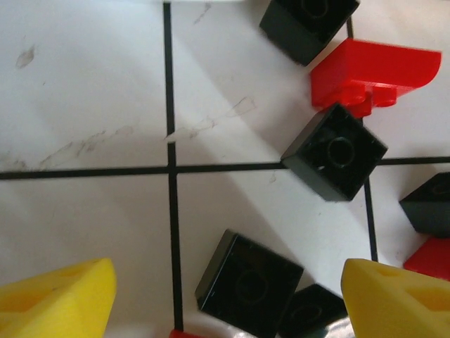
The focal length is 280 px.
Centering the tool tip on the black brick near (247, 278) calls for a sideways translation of 0.8cm right.
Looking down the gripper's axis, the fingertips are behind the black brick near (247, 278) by 0.9cm.
